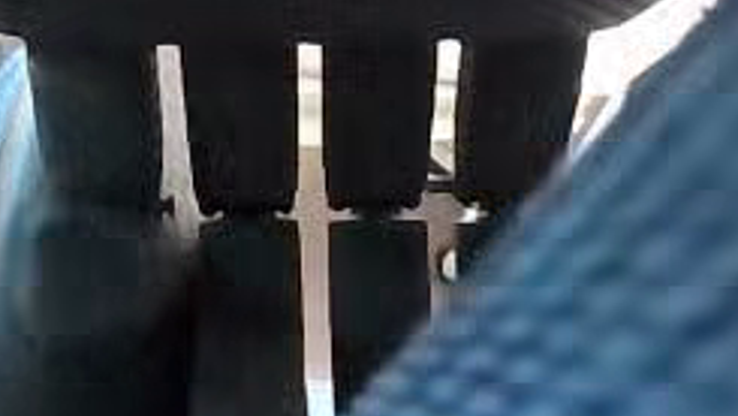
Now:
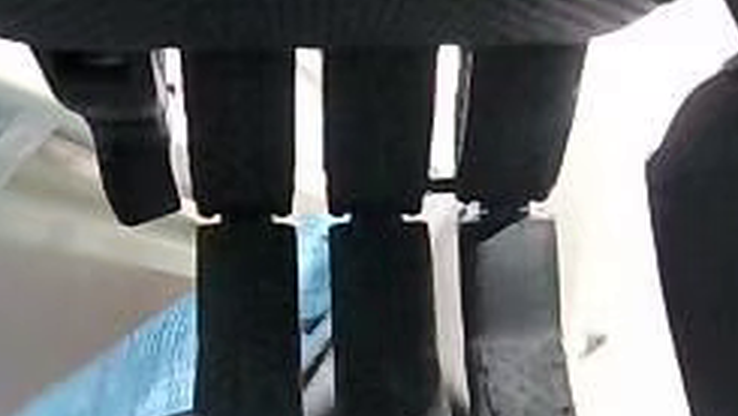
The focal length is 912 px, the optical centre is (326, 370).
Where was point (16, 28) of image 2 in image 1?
on the gripper
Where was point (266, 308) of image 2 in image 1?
moved
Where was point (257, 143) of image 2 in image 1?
on the gripper
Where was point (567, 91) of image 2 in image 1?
on the gripper
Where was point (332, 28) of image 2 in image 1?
on the gripper
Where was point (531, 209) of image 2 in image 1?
on the gripper
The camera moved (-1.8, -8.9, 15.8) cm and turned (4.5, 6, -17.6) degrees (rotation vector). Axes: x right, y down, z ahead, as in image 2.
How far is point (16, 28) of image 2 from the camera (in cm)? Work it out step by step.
Match in image 1: it moves with the camera, so can't triangulate
Estimated depth ≈ 7.8 cm
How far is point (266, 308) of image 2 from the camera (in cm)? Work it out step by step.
Match in image 1: it moved, so can't triangulate
Estimated depth ≈ 12.4 cm
